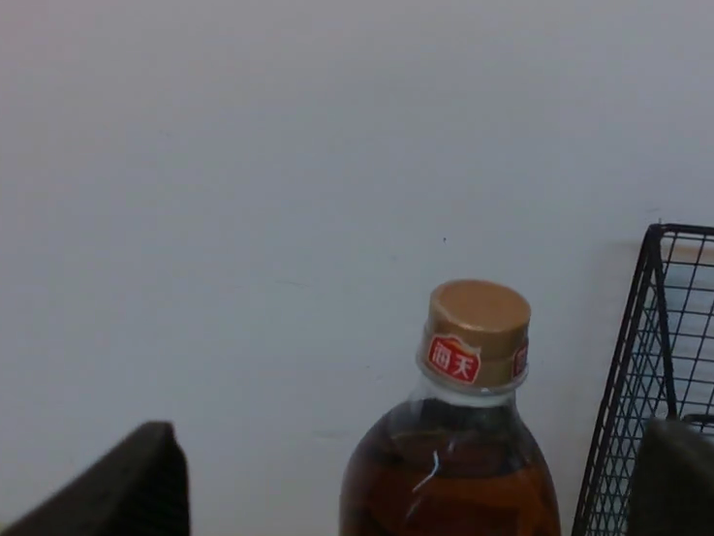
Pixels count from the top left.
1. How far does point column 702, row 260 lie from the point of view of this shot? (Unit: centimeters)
Close to 42.5 centimeters.
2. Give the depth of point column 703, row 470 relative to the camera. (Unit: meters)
About 0.096 meters from the camera.
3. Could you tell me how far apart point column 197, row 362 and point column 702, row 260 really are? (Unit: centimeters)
It's about 26.4 centimeters.
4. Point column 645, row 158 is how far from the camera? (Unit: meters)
Around 0.408 meters.
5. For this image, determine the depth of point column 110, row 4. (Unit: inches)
15.1 inches or so.
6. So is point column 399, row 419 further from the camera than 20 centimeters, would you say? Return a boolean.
True
